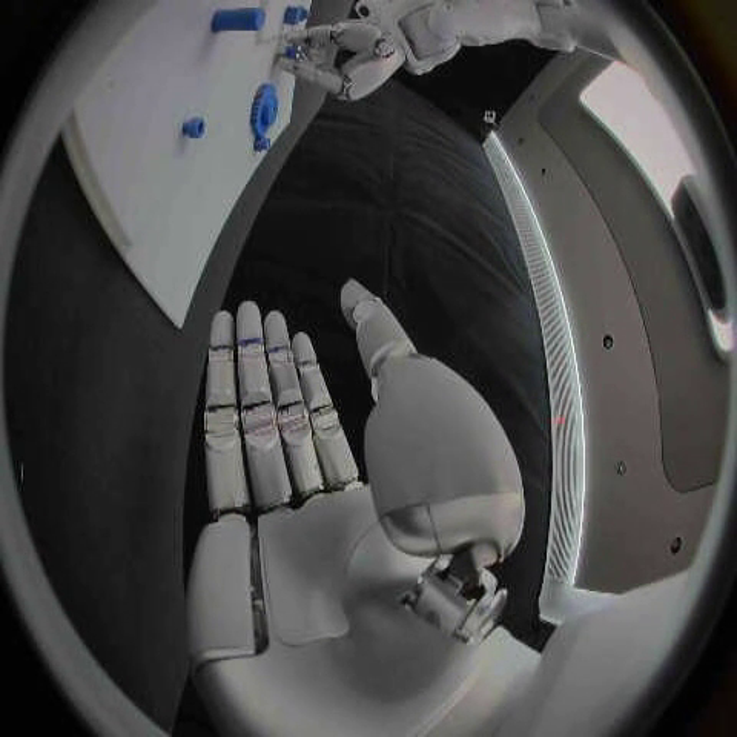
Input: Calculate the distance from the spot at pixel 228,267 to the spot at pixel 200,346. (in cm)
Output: 11.5 cm
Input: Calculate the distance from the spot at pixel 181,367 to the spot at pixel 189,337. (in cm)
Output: 3.5 cm
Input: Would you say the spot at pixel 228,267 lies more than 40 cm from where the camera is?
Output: No
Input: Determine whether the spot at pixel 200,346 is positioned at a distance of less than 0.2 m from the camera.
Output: No
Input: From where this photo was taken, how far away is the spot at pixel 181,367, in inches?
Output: 8.5 in
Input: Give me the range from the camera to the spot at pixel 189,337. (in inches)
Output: 8.8 in
